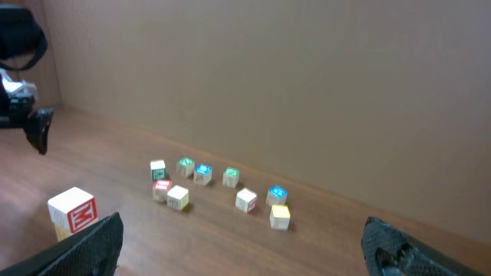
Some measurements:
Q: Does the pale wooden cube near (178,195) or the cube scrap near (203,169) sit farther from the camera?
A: cube scrap
